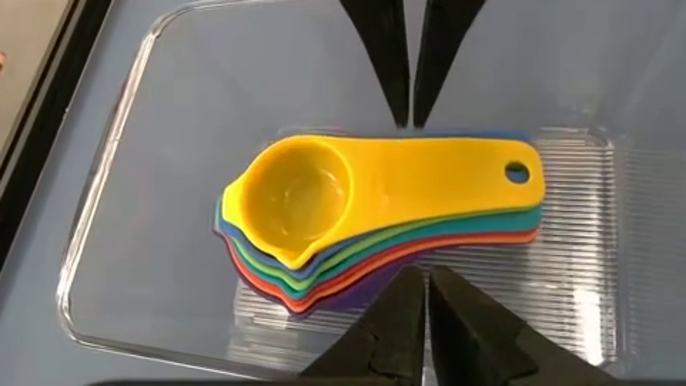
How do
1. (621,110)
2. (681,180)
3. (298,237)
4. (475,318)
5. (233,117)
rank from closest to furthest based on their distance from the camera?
1. (475,318)
2. (298,237)
3. (681,180)
4. (621,110)
5. (233,117)

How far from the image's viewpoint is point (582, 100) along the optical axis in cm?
25.3

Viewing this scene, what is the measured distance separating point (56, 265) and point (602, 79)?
14.53 inches

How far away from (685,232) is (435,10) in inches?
7.04

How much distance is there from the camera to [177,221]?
1.015 ft

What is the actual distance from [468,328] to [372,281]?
131mm

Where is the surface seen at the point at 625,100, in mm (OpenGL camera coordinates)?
(158, 52, -245)

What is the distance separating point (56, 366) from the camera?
0.299 m

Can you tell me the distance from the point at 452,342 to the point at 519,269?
17.0 cm

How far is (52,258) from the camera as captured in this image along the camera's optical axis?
331 mm

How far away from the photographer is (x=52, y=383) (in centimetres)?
29.6

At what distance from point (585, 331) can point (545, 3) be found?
0.199 m

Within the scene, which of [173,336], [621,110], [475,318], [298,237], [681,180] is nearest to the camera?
[475,318]

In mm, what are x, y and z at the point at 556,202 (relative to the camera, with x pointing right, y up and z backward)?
(115, -5, -238)

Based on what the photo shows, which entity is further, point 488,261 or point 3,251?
point 3,251

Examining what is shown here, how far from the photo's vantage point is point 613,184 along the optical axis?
0.232m

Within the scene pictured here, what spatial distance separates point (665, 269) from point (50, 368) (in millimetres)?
359

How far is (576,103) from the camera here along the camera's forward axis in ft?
0.831

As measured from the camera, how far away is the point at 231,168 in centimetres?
31.1

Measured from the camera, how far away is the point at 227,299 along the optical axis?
10.97 inches

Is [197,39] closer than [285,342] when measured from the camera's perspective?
Yes

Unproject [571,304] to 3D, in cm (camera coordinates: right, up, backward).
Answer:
(11.4, -5.5, -21.9)

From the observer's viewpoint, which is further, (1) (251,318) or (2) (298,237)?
(1) (251,318)
